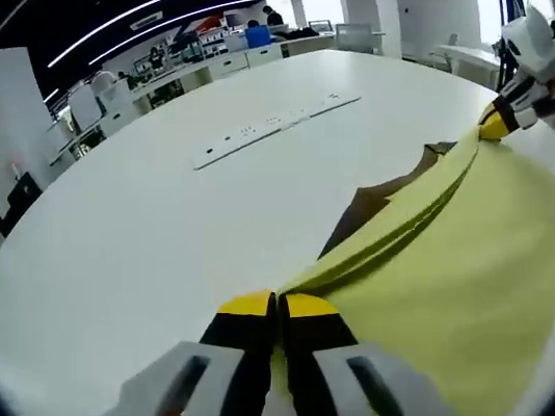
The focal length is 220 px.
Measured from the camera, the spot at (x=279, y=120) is 306 millimetres away.
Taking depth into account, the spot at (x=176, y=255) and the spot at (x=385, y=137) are 250 millimetres apart.
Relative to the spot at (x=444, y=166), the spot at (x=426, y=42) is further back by 2409 millimetres.
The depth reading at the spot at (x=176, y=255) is 170 millimetres.
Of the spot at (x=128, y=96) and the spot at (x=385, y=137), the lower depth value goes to the spot at (x=385, y=137).
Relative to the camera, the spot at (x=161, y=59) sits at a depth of 3758 millimetres.
